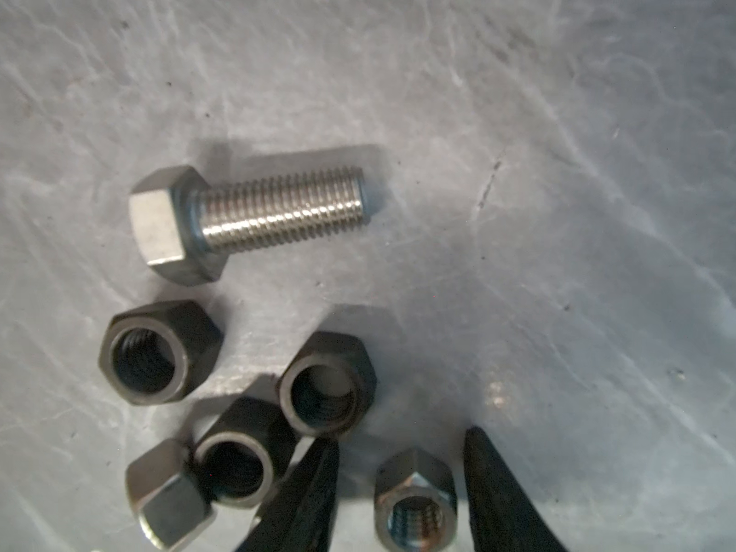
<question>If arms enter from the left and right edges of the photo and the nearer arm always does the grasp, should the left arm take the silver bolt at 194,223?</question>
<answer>yes</answer>
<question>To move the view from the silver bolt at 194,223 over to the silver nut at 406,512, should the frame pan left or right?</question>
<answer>right</answer>
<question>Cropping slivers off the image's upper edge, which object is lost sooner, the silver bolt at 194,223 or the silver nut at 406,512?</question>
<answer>the silver bolt</answer>
